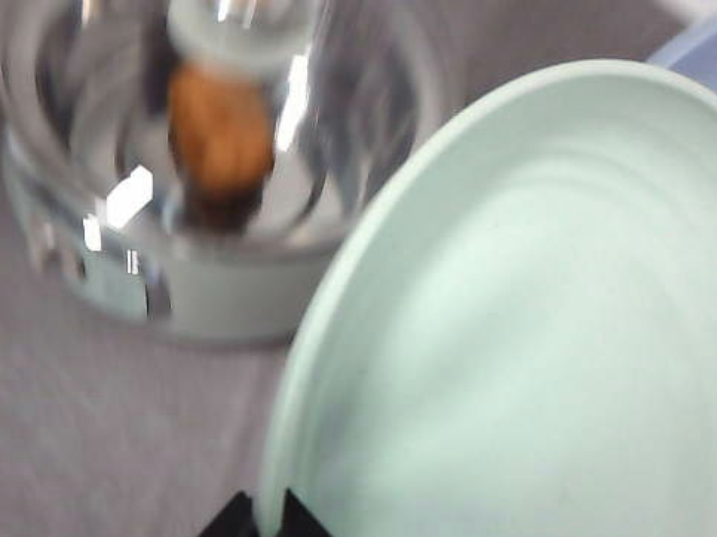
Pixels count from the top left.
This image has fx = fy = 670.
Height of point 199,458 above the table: 0.0 cm
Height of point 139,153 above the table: 3.1 cm
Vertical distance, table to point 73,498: 0.0 cm
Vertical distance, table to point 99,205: 12.9 cm
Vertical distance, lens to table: 40.5 cm
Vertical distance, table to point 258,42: 16.3 cm
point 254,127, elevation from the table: 9.3 cm
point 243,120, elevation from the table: 9.5 cm
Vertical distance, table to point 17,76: 12.6 cm
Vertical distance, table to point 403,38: 11.9 cm
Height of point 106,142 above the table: 4.2 cm
